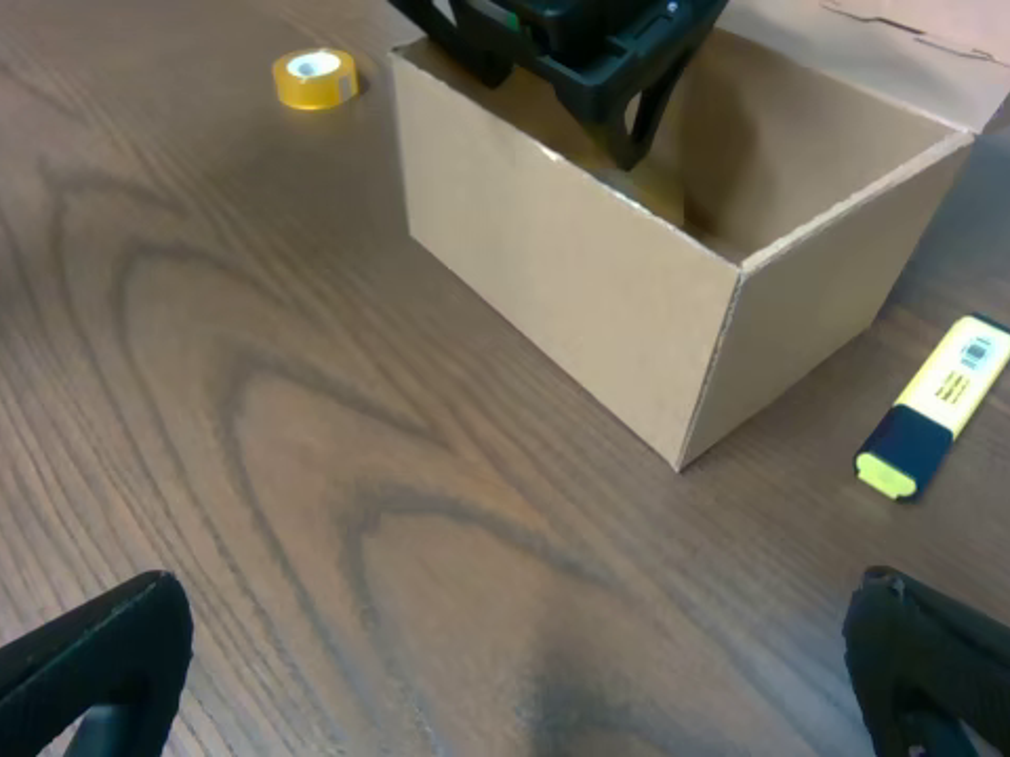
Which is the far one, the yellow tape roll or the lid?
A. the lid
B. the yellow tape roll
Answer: B
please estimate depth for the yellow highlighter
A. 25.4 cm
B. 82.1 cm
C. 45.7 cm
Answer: A
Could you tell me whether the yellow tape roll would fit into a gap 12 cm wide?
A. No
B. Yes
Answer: B
